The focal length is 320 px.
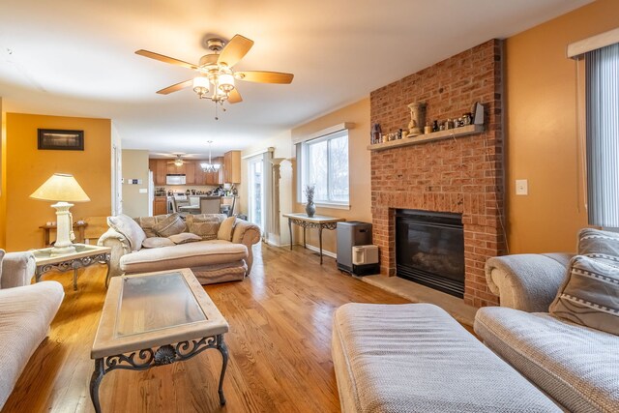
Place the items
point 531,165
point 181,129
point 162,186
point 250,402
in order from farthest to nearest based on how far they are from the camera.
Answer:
point 162,186 > point 181,129 > point 531,165 > point 250,402

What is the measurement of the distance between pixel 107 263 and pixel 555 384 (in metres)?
3.83

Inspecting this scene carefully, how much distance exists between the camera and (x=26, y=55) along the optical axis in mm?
2875

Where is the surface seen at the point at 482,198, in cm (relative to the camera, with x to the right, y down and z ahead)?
(154, -7, 287)

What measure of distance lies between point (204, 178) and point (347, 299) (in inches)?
383

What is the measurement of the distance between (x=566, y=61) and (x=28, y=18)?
3881mm

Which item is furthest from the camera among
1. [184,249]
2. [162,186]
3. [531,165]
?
[162,186]

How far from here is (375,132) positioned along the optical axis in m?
4.09

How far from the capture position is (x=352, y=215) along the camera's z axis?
4816 millimetres

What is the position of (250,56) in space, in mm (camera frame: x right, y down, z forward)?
(-546, -1398, 2994)

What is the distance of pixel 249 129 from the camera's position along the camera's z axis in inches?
254

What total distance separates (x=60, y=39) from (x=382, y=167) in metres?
3.40

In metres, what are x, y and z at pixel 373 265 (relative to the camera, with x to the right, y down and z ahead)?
(0.83, 0.76, 4.15)

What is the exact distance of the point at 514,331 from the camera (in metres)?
1.52

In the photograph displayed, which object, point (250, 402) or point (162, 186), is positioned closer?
point (250, 402)

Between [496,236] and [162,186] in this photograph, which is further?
[162,186]

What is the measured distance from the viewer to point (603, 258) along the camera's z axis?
1680 millimetres

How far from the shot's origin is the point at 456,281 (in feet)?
10.9

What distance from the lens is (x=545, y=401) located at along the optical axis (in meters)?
1.05

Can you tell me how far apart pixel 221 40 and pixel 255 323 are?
7.80ft

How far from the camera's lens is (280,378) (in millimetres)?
1943

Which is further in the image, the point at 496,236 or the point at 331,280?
the point at 331,280

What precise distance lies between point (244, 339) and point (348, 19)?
2.53 m
